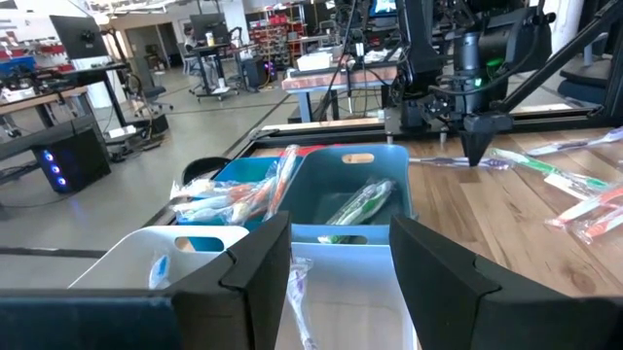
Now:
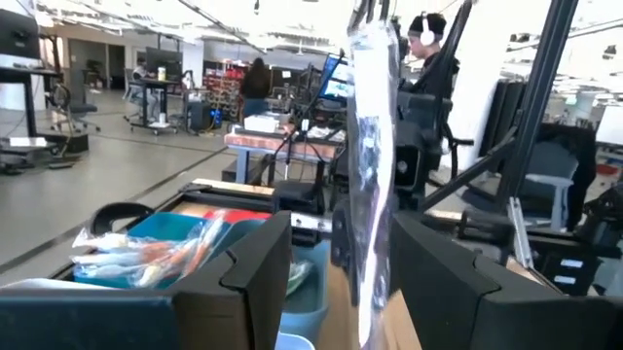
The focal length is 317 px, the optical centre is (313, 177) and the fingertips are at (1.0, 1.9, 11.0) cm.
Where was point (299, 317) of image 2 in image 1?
[387, 227]
